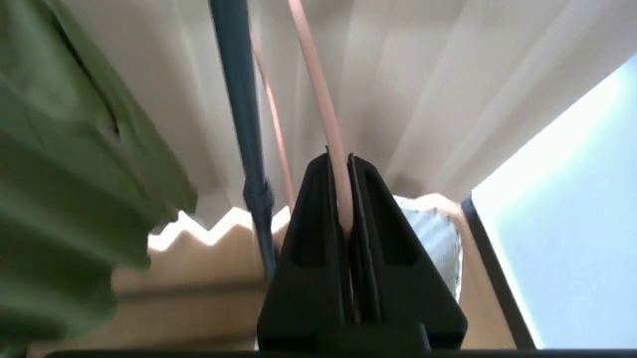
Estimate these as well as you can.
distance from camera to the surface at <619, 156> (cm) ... 68.8
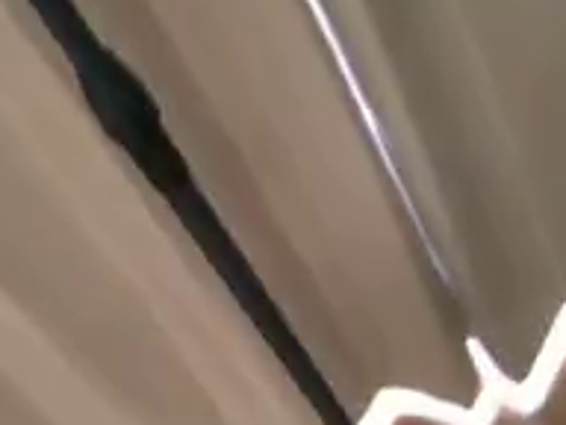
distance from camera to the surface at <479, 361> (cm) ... 111.2
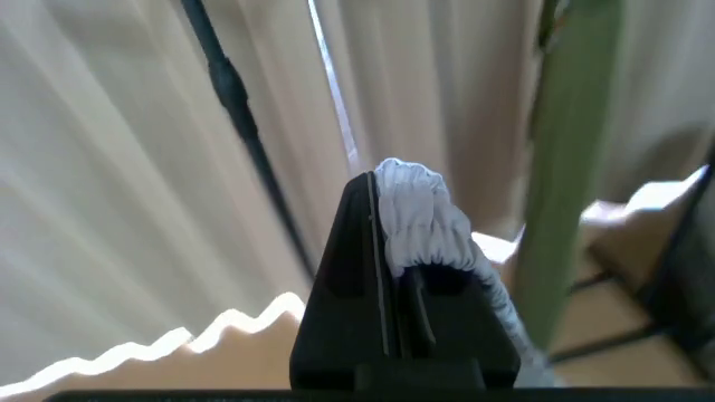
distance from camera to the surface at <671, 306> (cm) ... 82.0
